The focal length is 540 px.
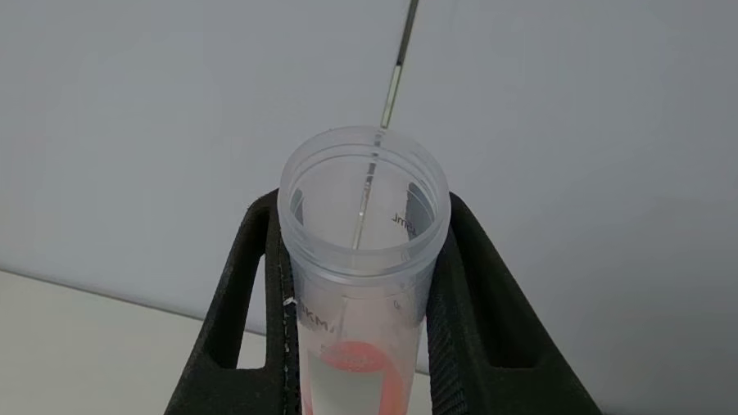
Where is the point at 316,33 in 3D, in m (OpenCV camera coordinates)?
(-0.028, -0.091, 0.281)

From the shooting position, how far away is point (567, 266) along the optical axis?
0.357m

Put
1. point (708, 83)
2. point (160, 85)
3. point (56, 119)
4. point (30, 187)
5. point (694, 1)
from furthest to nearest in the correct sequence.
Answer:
1. point (30, 187)
2. point (56, 119)
3. point (160, 85)
4. point (708, 83)
5. point (694, 1)

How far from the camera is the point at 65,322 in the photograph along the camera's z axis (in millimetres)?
394

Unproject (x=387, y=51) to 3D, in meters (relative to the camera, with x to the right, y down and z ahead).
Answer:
(0.008, -0.081, 0.284)

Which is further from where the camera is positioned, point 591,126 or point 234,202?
point 234,202

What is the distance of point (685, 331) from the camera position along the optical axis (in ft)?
1.248

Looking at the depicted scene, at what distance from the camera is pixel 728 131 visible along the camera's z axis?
295mm

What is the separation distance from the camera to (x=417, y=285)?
106 millimetres

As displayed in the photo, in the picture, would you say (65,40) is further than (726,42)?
Yes

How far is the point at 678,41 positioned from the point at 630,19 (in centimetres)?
2.6

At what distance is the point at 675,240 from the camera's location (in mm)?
338

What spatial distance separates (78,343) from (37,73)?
201mm

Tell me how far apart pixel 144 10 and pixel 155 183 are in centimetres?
11.8

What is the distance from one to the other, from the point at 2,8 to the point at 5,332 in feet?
0.779

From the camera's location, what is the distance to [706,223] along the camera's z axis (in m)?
0.328

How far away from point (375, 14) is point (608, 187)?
164mm

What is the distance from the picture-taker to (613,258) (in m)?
0.350

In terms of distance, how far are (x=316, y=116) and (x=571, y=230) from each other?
170mm

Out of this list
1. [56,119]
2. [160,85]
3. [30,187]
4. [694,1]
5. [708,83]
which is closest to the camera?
[694,1]

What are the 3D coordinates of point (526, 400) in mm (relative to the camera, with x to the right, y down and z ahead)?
(22, 27, 76)

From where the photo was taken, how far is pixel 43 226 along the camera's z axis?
387 mm

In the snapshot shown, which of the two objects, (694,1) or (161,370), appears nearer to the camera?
(694,1)
